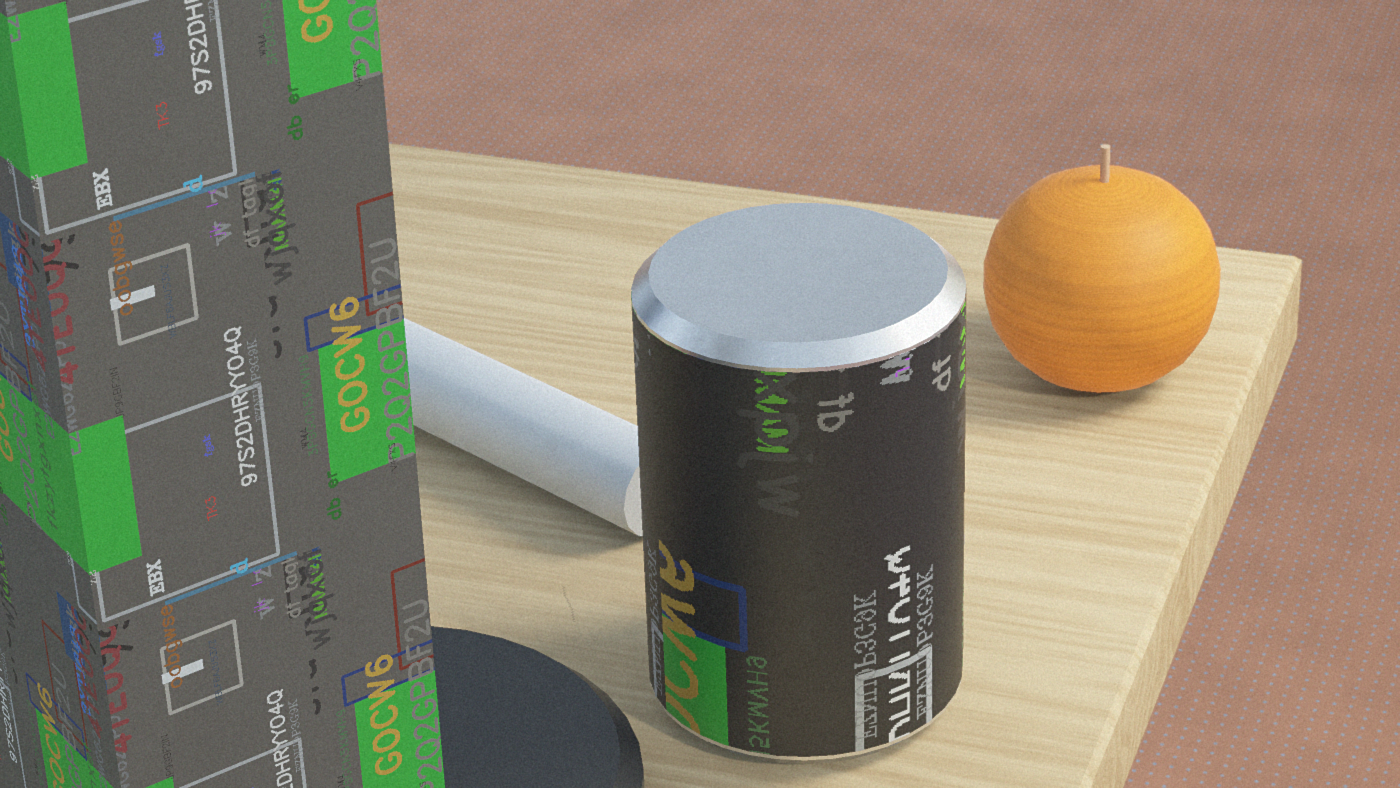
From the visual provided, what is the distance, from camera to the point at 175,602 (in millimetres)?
475

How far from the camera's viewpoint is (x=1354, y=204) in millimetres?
2322

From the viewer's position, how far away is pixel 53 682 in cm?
49.4

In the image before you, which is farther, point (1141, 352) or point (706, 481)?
point (1141, 352)

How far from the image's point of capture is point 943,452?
0.72 m

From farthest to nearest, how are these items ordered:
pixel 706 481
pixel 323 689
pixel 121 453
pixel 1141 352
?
pixel 1141 352 > pixel 706 481 > pixel 323 689 > pixel 121 453

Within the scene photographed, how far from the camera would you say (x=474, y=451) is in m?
0.86

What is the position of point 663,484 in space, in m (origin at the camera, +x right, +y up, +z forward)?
(-0.008, -0.020, 0.729)

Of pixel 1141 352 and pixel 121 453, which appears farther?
pixel 1141 352

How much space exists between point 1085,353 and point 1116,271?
24mm

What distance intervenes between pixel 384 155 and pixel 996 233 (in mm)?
436

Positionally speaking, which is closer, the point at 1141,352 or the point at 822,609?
the point at 822,609

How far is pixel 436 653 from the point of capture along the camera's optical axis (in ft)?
2.50

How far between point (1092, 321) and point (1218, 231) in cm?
145.9

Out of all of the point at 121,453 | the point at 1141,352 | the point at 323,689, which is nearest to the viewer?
the point at 121,453

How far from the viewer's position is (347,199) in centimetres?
46.5

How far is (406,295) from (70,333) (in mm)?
509

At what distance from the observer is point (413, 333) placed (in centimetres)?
88.2

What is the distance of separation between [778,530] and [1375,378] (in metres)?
1.45

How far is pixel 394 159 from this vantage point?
103.5 cm

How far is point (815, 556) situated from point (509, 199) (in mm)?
315

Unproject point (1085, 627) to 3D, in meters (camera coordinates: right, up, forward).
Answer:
(0.093, -0.056, 0.796)

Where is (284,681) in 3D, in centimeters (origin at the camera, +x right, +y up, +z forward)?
(-6.2, -4.3, 49.3)
